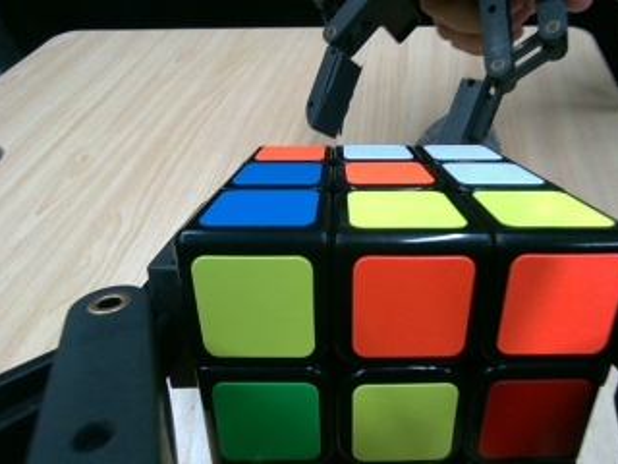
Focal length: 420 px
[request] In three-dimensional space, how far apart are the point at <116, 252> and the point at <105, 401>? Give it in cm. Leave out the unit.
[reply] 23.8
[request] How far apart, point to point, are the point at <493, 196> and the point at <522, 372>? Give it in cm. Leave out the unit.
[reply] 3.1
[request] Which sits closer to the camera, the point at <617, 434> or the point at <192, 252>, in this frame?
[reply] point at <192, 252>
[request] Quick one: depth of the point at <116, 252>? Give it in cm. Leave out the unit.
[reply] 27.3
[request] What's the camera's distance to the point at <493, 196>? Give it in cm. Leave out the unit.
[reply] 7.4
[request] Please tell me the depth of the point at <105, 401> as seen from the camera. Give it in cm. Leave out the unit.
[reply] 5.5
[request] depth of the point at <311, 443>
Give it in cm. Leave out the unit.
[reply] 7.6
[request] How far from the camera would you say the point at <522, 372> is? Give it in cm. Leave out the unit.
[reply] 6.8
